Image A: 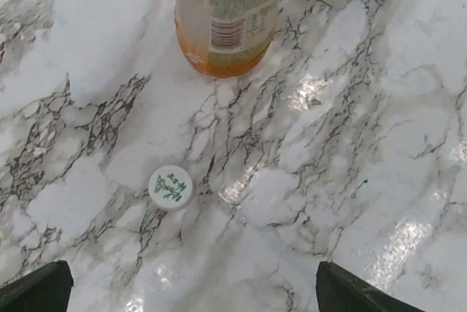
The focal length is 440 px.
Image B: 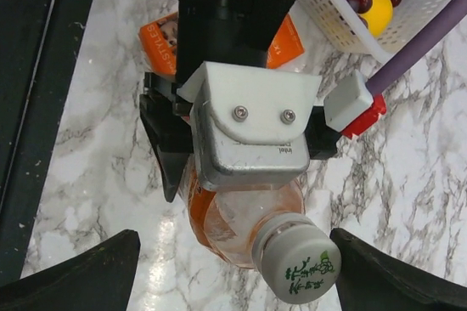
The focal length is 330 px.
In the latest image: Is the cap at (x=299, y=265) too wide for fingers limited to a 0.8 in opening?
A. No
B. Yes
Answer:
B
